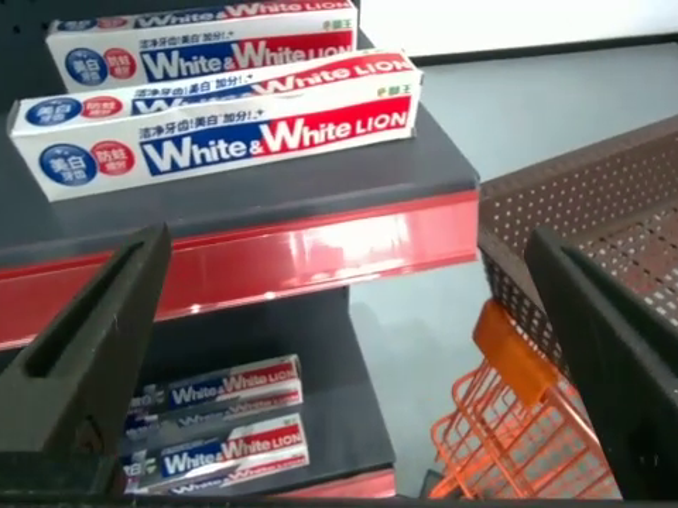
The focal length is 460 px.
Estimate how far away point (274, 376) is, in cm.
61.5
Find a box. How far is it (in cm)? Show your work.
Location: (194, 43)
Edge pixels: (54, 57), (356, 27)
Apparent size = sqrt((356 - 54)^2 + (57 - 27)^2) = 303 px
Real size ≈ 21.2 cm
Distance from the camera = focal length * real size / apparent size = 460 * 21.2 / 303 = 32.2 cm
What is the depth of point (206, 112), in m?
0.25
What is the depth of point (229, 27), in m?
0.32
